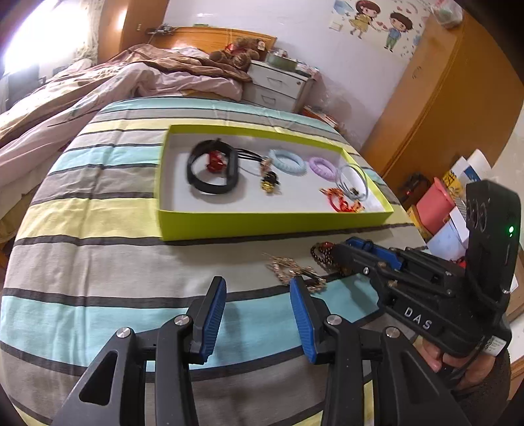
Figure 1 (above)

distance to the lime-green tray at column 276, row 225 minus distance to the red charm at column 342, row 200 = -7.0 cm
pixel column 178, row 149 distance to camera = 22.7 cm
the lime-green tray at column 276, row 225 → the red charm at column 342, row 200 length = 12.1 cm
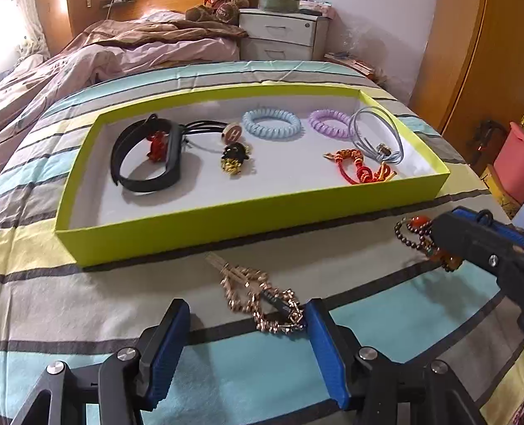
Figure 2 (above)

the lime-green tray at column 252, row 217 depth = 13.7 cm
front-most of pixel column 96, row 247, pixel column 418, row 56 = pixel column 96, row 247
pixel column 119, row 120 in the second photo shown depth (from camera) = 20.8 cm
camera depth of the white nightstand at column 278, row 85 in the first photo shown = 106.3 cm
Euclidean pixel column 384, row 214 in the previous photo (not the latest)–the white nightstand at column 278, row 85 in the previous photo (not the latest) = 124.1 cm
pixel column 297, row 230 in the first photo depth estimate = 19.2 cm
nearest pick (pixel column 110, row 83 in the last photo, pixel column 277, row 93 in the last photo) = pixel column 277, row 93 in the last photo
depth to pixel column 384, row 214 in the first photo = 22.6 cm
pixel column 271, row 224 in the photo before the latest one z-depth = 16.9 cm
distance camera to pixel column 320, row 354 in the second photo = 9.0 cm
